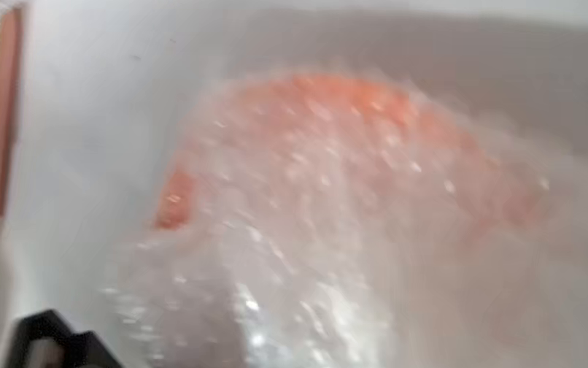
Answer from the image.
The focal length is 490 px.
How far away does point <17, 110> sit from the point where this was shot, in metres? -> 0.333 metres
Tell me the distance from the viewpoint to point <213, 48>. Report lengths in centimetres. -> 20.1 centimetres
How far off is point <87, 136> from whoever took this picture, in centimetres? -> 26.6 centimetres
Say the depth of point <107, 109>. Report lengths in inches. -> 10.0 inches
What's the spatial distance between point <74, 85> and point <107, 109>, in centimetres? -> 4.2 centimetres
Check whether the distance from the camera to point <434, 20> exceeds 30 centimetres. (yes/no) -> no
